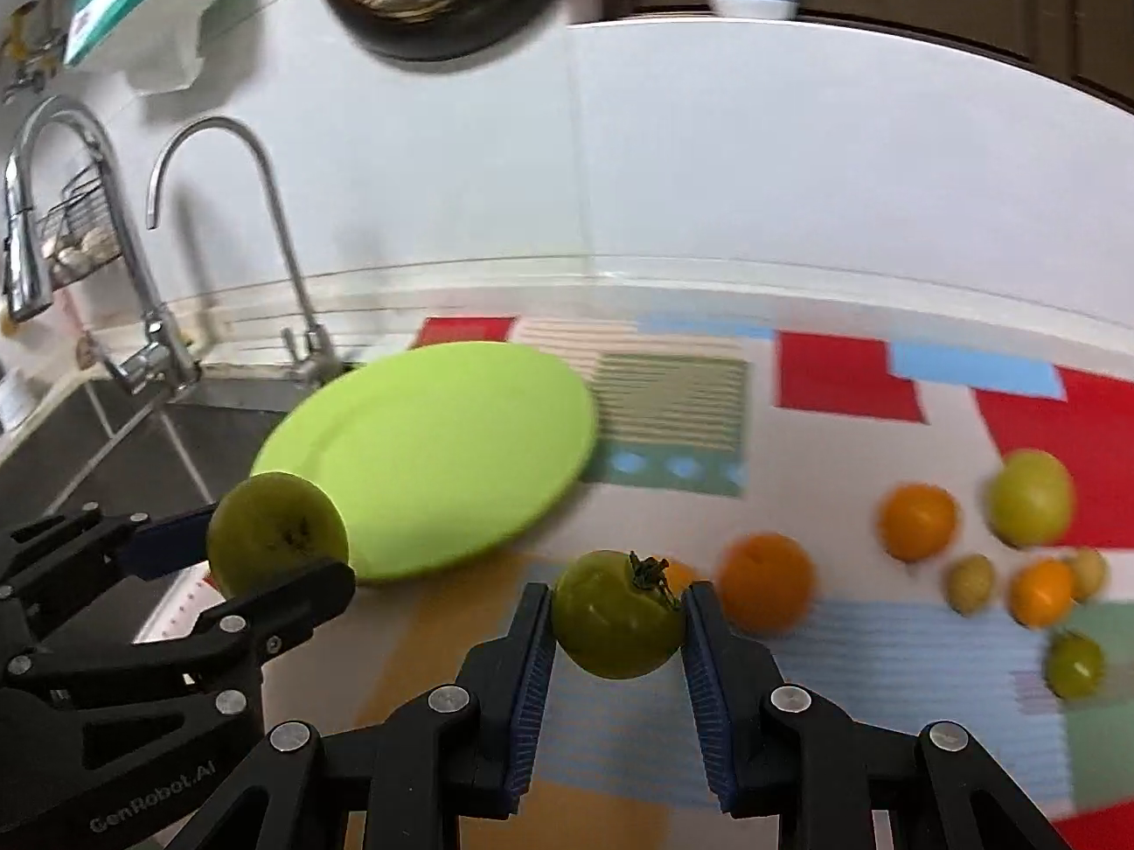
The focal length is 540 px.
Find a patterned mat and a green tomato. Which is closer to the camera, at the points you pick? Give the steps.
Patterned mat: pixel (872, 393), depth ≈ 33.5 cm
Green tomato: pixel (616, 623), depth ≈ 10.2 cm
Depths: 10.2 < 33.5
Closer: green tomato
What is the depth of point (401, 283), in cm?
44.8
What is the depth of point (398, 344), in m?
0.449
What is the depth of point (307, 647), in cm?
20.9
